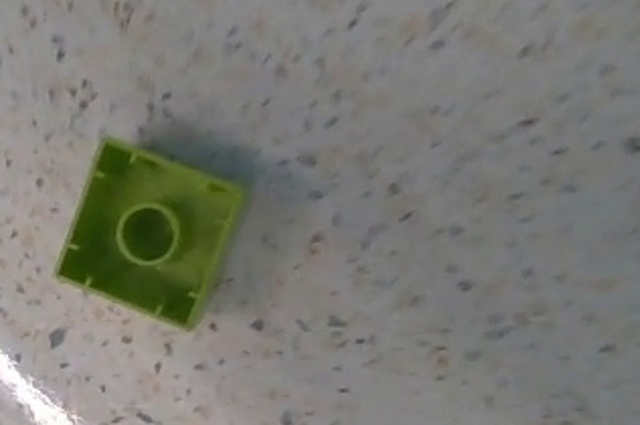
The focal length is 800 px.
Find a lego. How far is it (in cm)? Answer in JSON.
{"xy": [154, 219], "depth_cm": 16.7}
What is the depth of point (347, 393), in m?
0.184
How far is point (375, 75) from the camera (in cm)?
17.6
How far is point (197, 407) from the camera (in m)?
0.189
